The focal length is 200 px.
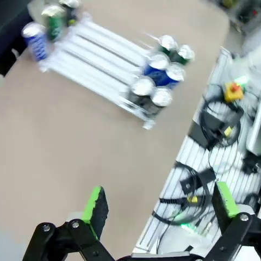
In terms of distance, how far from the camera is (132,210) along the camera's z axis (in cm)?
51.9

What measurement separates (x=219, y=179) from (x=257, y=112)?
37.3cm

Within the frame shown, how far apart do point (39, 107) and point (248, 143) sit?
808mm

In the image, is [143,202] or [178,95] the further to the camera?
[178,95]

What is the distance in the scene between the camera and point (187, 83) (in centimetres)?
62.6

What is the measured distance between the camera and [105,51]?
58.6 centimetres

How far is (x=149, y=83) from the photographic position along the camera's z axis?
45.7cm

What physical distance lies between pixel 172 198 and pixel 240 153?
38.0 centimetres

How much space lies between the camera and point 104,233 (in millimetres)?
495

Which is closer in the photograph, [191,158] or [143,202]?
[143,202]

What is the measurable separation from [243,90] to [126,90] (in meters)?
0.573

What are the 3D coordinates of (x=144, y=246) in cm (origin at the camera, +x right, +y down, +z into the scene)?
(4.7, 42.4, 63.7)

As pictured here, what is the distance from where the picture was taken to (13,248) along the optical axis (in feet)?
1.529

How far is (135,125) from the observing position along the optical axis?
56.3 cm

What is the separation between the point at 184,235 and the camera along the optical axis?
1.926ft

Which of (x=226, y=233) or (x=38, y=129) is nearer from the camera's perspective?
(x=226, y=233)

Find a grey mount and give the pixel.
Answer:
[197, 132]

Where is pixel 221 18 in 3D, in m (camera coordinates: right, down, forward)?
(0.410, -0.526, 0.743)
